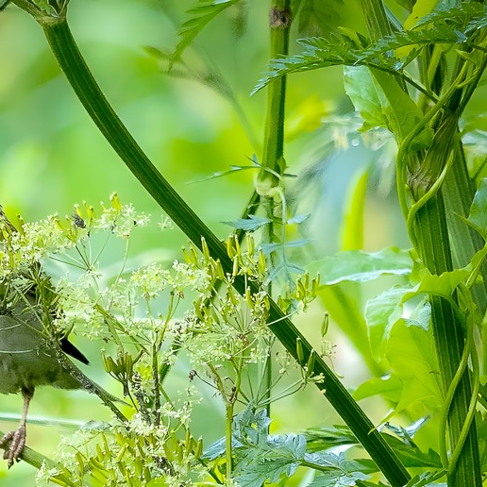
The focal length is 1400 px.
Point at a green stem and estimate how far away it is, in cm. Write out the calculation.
Location: (214, 246)
Opposite edges: (44, 27), (403, 484)
Size in pixels = √((403 − 44)² + (484 − 27)²) = 581 px
Real size ≈ 21.1 cm
Depth = focal length × real size / size in pixels = 1400 × 21.1 / 581 = 50.8 cm
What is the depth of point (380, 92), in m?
0.497
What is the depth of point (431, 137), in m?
0.495
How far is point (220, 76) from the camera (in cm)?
71.9
